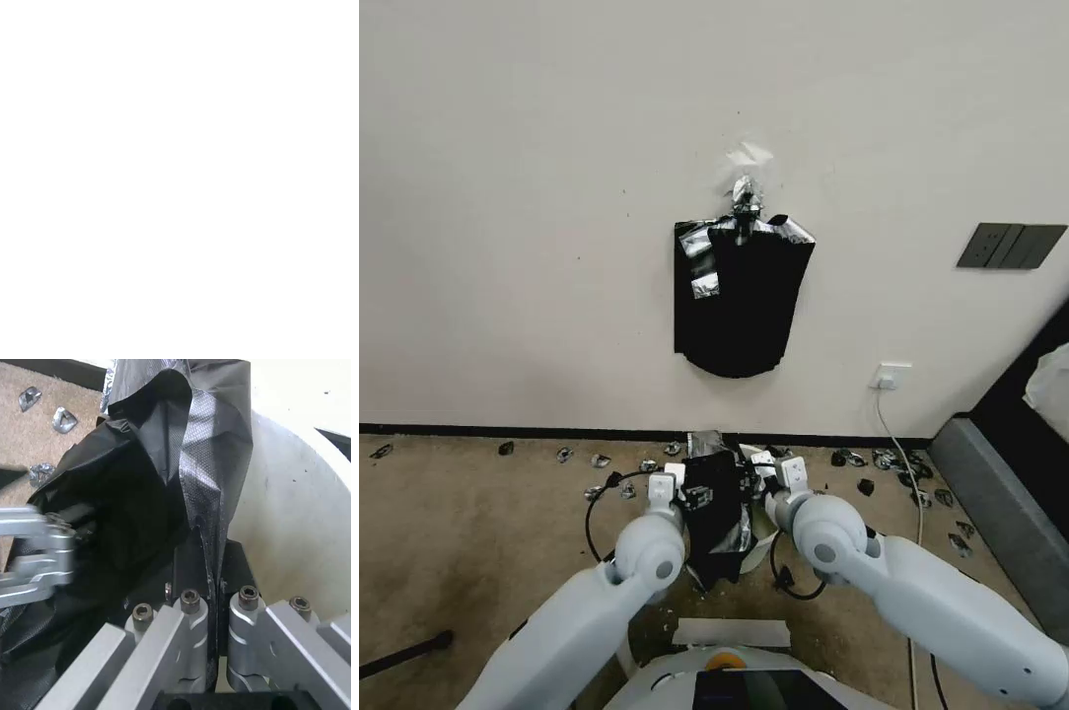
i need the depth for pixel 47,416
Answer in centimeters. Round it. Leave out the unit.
61
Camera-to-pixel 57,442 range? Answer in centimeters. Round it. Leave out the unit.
57
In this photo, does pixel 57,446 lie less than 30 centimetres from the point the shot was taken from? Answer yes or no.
no
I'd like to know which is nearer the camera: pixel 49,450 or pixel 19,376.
pixel 49,450
